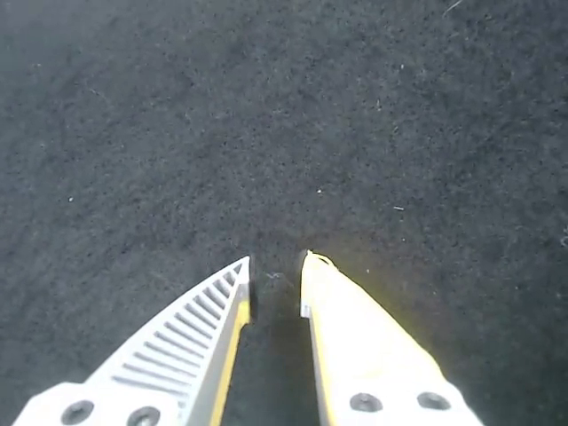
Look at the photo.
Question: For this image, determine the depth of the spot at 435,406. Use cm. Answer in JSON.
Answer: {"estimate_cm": 7.5}

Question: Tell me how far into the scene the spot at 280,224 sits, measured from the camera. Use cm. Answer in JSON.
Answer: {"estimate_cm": 13.3}

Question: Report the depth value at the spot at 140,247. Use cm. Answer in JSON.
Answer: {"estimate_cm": 13.6}

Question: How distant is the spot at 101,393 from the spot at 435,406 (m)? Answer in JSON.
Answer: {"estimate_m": 0.061}

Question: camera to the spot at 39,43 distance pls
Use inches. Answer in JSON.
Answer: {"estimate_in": 6.1}

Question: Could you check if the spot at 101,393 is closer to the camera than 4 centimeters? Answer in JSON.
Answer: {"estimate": false}

